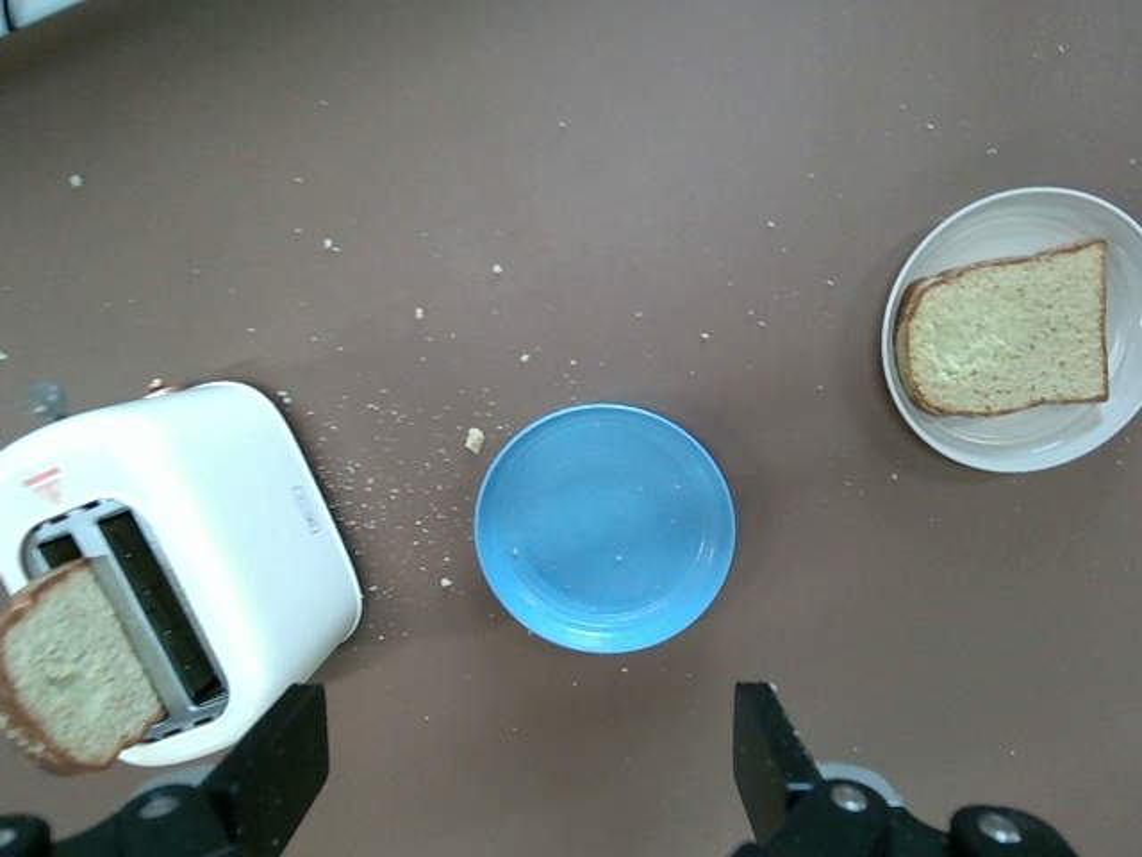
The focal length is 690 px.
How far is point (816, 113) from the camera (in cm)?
48.7
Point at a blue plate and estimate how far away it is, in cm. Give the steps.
Pixel: (604, 509)
Opposite edges: (475, 529), (734, 529)
Apparent size = 734 − 475 = 259 px
Actual size ≈ 19.8 cm
Distance = focal length × actual size ÷ apparent size = 690 × 19.8 ÷ 259 = 52.7 cm
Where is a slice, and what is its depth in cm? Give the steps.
Pixel: (1005, 334)
Opposite edges: (897, 346), (1104, 320)
Apparent size = √((1104 − 897)² + (346 − 320)²) = 209 px
Actual size ≈ 14.2 cm
Distance = focal length × actual size ÷ apparent size = 690 × 14.2 ÷ 209 = 46.9 cm
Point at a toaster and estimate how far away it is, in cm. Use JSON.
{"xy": [184, 491], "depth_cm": 40.5}
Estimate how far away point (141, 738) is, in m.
0.405
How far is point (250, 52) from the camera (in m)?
0.499
